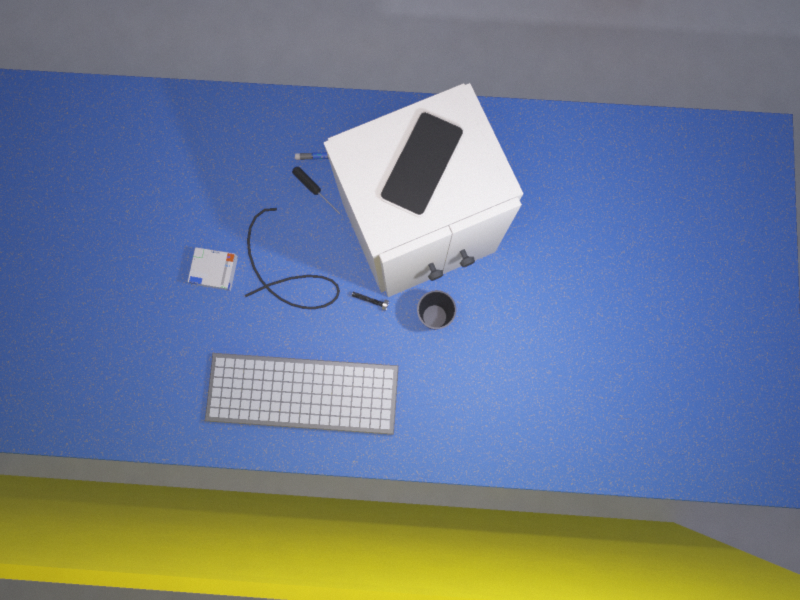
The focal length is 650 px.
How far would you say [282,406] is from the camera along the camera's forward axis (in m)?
1.226

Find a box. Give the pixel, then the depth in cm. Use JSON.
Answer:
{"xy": [212, 269], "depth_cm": 126.3}

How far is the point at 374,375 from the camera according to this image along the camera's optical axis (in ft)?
4.049

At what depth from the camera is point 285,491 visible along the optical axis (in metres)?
1.835

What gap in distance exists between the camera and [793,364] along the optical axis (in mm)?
1246

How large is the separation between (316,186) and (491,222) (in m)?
0.428

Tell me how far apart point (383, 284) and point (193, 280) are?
37.2cm

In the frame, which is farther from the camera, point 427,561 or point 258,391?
point 258,391

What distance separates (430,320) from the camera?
4.147ft

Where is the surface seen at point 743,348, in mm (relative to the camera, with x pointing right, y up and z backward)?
(661, -93, -1253)

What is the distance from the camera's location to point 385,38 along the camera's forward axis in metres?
2.067

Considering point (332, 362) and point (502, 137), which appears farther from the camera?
point (502, 137)

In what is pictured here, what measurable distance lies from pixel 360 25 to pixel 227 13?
1.409ft

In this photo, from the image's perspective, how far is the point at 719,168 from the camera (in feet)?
4.312

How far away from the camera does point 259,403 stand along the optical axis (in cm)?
122.8

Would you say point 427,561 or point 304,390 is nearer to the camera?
point 427,561

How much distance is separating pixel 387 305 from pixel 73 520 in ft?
2.442

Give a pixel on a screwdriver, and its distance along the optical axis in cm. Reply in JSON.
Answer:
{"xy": [310, 184], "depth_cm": 129.8}

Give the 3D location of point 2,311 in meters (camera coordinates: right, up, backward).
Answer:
(-0.781, -0.023, -1.280)
